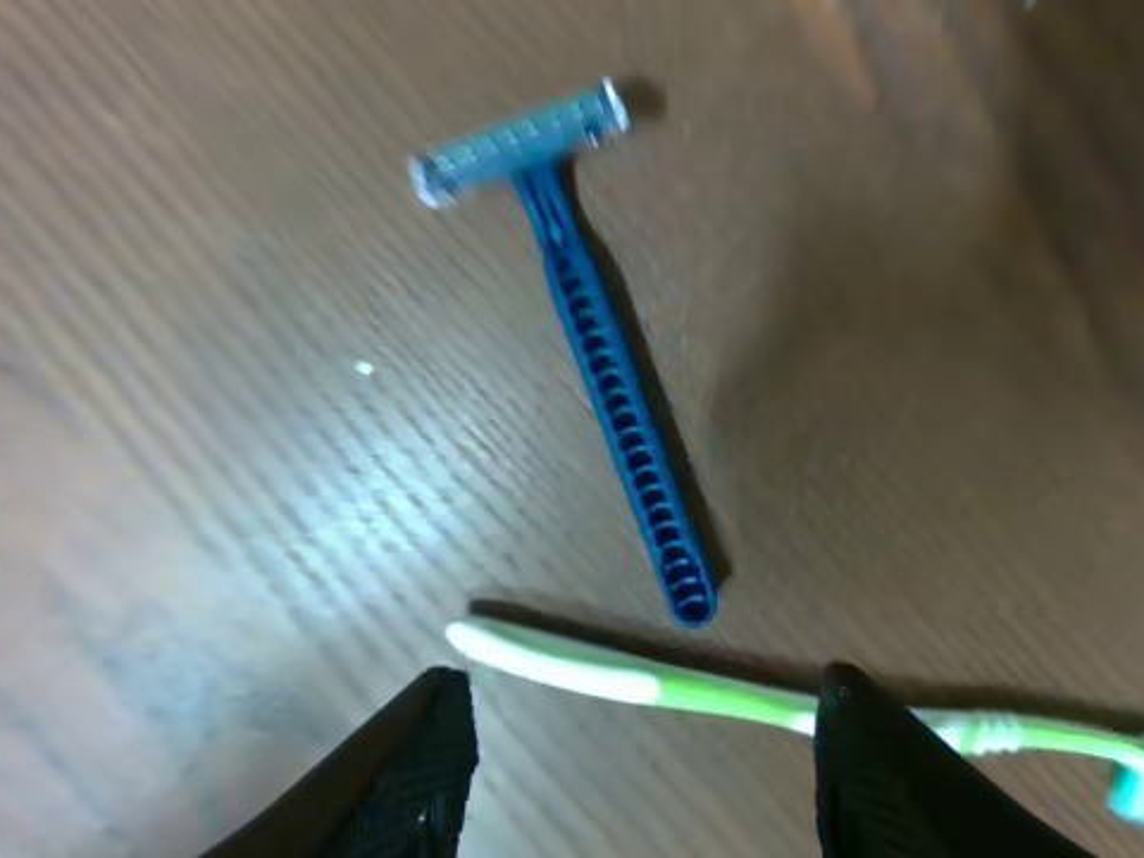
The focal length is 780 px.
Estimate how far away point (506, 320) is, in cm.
17.5
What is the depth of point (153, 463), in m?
0.185
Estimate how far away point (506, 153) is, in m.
0.157
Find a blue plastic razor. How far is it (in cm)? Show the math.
Location: (518, 151)
Opposite edges: (510, 122), (708, 620)
Size in the image = sqrt((708 - 510)^2 + (620 - 122)^2) = 536 px
True size: about 11.5 cm
Distance = focal length * true size / size in the image = 780 * 11.5 / 536 = 16.7 cm
